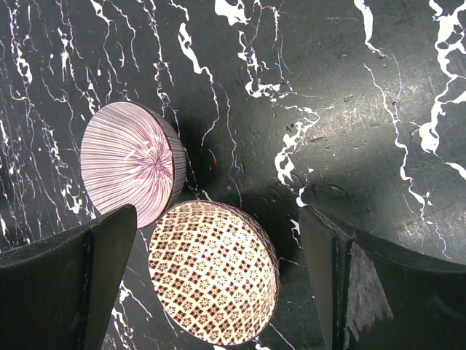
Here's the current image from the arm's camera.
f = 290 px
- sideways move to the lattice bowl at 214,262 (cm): 1.0 left
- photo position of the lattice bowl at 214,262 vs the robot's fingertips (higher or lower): lower
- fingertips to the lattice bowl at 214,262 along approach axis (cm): 2.9
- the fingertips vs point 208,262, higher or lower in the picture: higher
